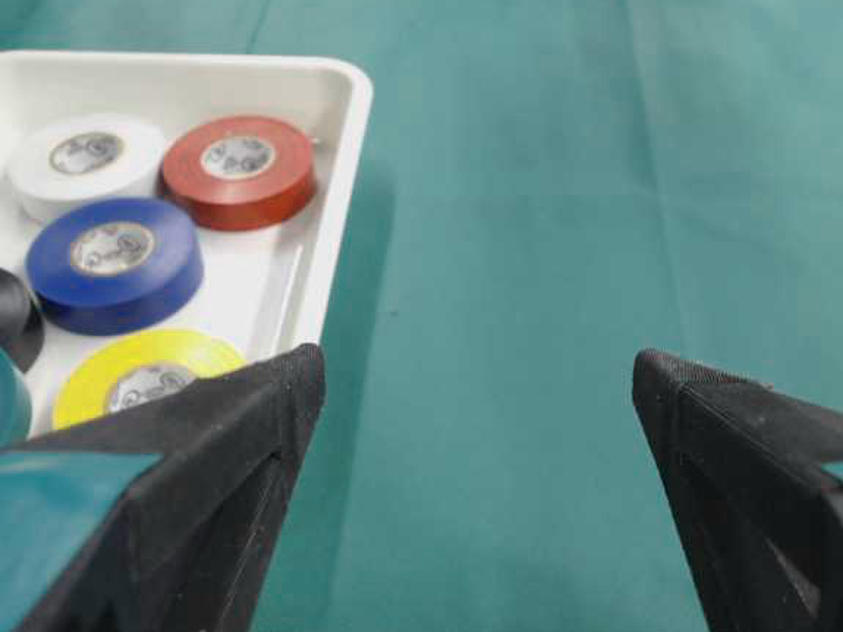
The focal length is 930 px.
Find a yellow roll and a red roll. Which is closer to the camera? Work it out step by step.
Yellow roll: at (148, 365), depth: about 37.7 cm
Red roll: at (239, 170), depth: about 46.7 cm
Compare the depths: 37.7 < 46.7
Closer to the camera: yellow roll
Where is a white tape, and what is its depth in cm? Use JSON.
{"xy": [74, 163], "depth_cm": 48.4}
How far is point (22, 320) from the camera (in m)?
0.39
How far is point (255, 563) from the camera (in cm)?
13.6
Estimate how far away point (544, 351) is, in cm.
40.7
